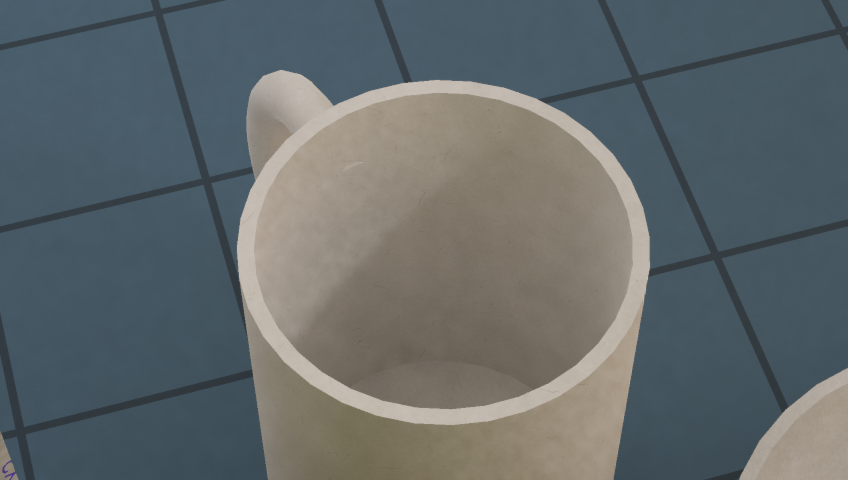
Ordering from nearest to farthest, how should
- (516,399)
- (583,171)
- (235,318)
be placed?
1. (516,399)
2. (583,171)
3. (235,318)

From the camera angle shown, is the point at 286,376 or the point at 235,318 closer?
the point at 286,376

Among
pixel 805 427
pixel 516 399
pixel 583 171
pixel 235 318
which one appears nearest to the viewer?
pixel 516 399

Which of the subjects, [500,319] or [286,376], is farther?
[500,319]

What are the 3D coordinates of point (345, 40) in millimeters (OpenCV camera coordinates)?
(-20, -51, 514)

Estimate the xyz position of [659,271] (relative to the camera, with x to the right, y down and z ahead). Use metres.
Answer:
(0.056, 0.007, 0.475)

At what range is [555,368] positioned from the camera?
43.7 cm

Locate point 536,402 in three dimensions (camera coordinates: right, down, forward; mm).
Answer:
(19, 27, 338)

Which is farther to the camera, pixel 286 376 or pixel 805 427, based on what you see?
pixel 805 427

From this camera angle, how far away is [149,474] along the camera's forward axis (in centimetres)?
44.5

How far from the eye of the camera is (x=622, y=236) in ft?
1.20

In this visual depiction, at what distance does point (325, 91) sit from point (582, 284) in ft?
0.42

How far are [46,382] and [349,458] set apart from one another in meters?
0.13

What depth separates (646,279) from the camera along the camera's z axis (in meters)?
0.35

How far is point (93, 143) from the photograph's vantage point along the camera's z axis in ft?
1.63

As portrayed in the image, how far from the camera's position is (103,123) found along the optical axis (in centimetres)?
49.9

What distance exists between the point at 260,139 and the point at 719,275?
0.12 metres

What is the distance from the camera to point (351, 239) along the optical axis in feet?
1.33

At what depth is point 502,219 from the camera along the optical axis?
15.95 inches

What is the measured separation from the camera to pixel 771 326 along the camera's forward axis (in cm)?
46.7

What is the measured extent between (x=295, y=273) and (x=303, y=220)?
0.047 ft

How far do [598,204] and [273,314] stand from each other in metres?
0.07

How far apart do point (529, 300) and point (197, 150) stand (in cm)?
11.1
